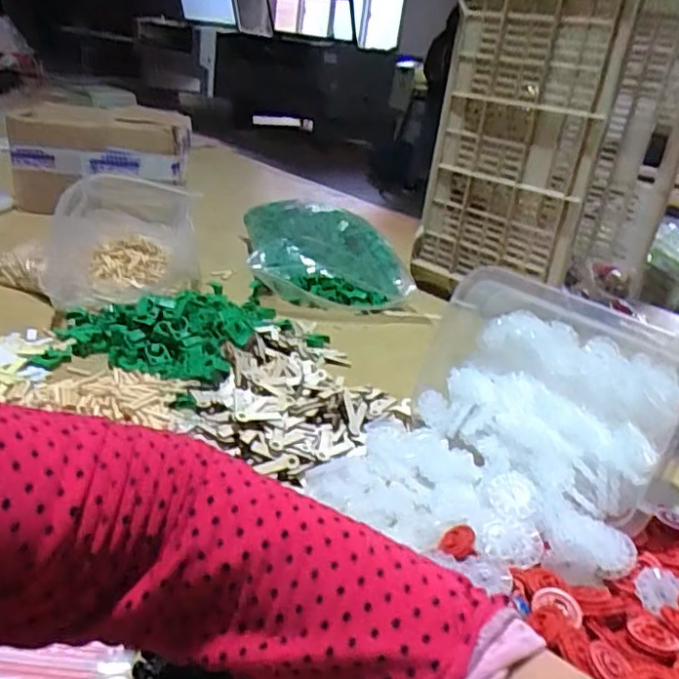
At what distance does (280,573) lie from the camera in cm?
24.2

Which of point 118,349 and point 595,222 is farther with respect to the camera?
point 595,222

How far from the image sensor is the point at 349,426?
0.617 metres

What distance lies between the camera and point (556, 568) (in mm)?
461

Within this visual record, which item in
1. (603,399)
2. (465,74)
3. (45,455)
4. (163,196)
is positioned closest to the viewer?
(45,455)

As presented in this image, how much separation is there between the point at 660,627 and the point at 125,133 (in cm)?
107.8

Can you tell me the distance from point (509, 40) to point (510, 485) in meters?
0.608

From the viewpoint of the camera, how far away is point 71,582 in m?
0.236

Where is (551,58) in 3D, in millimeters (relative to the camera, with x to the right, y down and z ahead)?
(282, -374, 817)

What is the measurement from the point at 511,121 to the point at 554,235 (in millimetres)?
180

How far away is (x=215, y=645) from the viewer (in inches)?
9.79

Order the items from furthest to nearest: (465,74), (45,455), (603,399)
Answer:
(465,74) > (603,399) > (45,455)

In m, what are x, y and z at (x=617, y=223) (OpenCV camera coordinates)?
(0.504, -0.210, 1.114)

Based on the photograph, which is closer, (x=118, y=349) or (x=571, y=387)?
(x=571, y=387)

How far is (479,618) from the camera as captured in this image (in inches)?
9.35

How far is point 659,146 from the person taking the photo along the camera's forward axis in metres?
1.052

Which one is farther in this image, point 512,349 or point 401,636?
point 512,349

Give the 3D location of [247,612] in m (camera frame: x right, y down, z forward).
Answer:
(-0.037, 0.108, 0.244)

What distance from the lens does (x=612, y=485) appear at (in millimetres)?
507

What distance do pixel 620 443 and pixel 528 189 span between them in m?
0.471

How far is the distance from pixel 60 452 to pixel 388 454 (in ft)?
1.242

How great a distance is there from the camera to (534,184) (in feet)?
2.920

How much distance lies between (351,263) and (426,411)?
1.276ft
